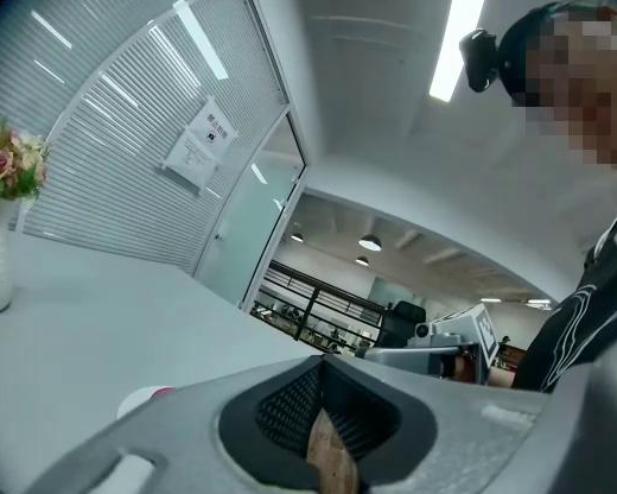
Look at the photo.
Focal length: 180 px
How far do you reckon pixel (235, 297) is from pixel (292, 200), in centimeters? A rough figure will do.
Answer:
139cm.
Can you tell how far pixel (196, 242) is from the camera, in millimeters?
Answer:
1183mm.
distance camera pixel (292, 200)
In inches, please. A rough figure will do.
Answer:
91in.
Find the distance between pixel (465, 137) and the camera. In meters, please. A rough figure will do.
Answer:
1.89m.
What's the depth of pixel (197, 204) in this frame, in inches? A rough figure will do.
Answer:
43in.
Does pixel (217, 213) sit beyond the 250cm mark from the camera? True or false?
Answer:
False.
